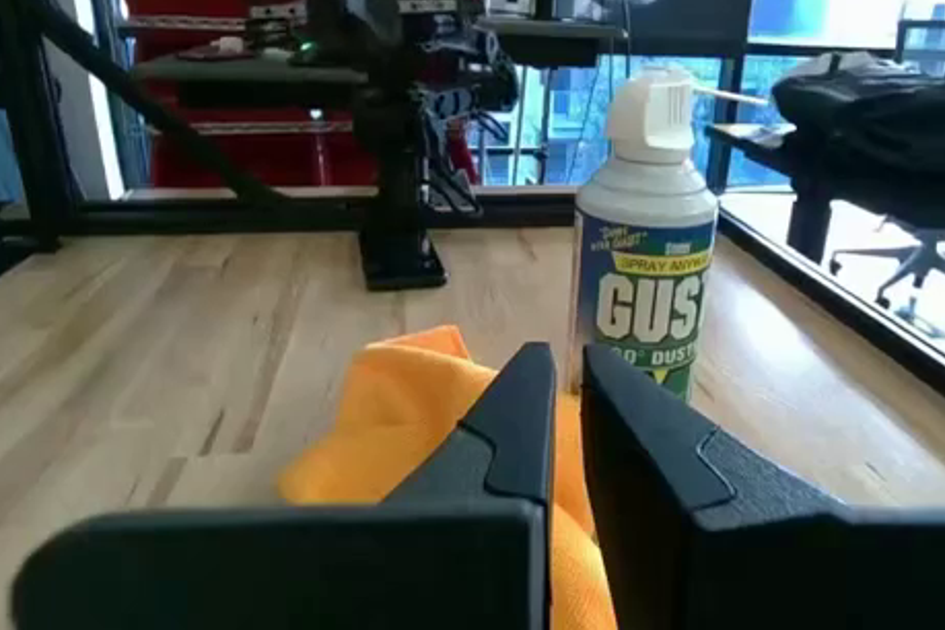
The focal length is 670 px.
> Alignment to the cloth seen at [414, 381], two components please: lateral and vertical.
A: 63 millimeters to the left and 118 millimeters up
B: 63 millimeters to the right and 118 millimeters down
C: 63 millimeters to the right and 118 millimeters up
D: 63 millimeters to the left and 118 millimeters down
D
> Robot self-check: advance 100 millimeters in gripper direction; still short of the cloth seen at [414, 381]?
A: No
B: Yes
B
